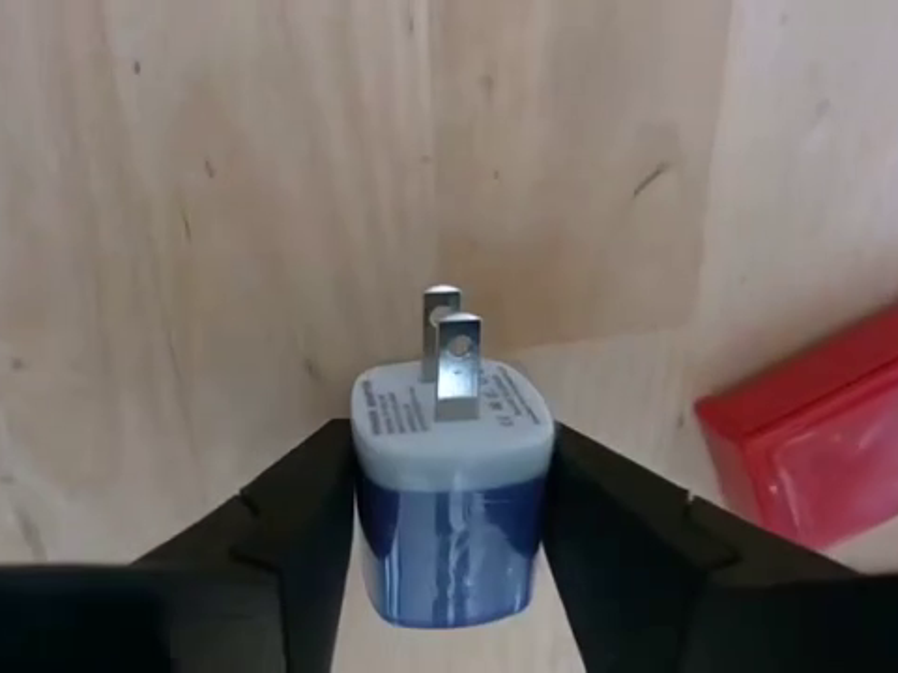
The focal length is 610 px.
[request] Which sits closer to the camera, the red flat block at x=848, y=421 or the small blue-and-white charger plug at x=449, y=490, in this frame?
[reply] Going with the small blue-and-white charger plug.
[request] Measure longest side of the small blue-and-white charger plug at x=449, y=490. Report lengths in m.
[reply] About 0.053 m.
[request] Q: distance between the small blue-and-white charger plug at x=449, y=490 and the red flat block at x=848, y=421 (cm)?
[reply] Somewhere around 7.7 cm.
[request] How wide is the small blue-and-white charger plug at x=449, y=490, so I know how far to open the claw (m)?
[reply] About 0.028 m, judging by the image.
